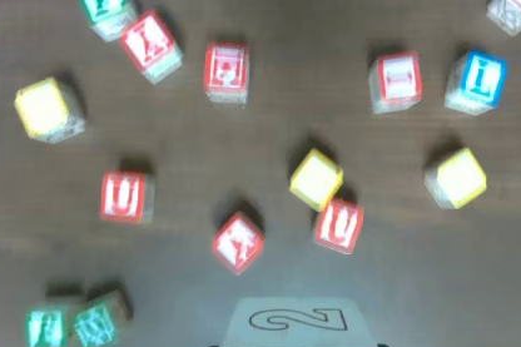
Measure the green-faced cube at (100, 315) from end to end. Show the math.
Physical span ≈ 3.7 cm
Edges: (93, 299), (112, 343)
Apparent span = √((112 - 93)² + (343 - 299)²) = 48 px
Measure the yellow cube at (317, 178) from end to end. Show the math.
Physical span ≈ 3.6 cm
Edges: (302, 200), (331, 161)
Apparent span = √((331 - 302)² + (200 - 161)²) = 49 px
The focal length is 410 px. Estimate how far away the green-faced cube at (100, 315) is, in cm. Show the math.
Depth = focal length × physical span / apparent span = 410 × 3.7 / 48 = 31.6 cm
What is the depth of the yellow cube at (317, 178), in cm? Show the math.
Depth = focal length × physical span / apparent span = 410 × 3.6 / 49 = 30.1 cm
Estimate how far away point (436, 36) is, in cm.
32.7
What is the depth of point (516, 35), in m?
0.33
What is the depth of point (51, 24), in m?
0.32
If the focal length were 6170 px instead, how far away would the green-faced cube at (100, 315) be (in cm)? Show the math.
Depth = focal length × physical span / apparent span = 6170 × 3.7 / 48 = 475.6 cm
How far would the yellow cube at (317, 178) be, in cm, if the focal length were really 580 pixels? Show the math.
Depth = focal length × physical span / apparent span = 580 × 3.6 / 49 = 42.6 cm
